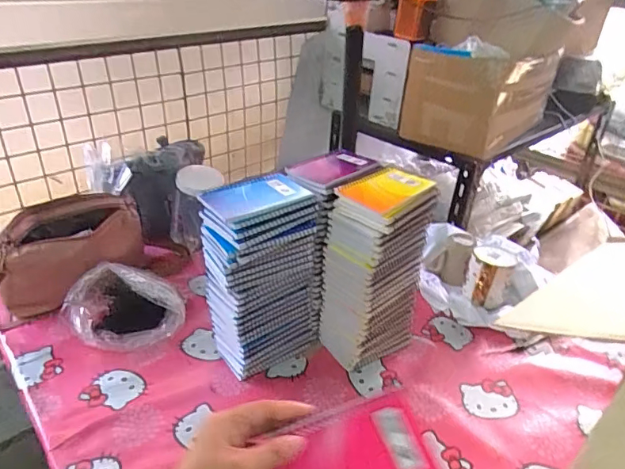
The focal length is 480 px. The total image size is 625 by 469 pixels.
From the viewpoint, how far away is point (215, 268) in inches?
25.36

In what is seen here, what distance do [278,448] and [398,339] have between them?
44.2 cm

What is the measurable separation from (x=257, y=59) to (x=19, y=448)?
107.0 centimetres

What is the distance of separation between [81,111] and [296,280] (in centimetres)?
58.1

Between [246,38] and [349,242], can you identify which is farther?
[246,38]

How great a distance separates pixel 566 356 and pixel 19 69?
104.2 cm

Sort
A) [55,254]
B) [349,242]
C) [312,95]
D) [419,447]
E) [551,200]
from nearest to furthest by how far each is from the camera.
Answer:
[419,447] → [349,242] → [55,254] → [312,95] → [551,200]

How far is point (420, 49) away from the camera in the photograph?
3.597 feet

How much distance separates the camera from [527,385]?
28.88 inches

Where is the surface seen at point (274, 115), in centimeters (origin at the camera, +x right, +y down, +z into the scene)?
(-10.3, -32.1, 129.9)

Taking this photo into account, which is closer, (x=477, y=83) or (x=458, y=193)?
(x=477, y=83)

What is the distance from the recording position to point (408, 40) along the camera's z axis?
1137 millimetres

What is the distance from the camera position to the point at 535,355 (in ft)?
2.585

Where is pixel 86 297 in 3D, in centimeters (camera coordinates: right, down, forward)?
(-37.0, 10.3, 78.7)

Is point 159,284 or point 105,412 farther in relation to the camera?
point 159,284

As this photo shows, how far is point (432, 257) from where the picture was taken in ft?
3.148

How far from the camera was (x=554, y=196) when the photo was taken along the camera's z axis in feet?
4.902

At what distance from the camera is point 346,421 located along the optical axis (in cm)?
41.1

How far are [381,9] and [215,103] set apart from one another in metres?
0.454

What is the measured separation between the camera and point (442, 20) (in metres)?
1.105

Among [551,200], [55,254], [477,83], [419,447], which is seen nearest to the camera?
[419,447]

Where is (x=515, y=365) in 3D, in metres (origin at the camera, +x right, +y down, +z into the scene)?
(0.323, 0.209, 0.771)

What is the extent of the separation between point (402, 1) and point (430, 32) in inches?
4.30
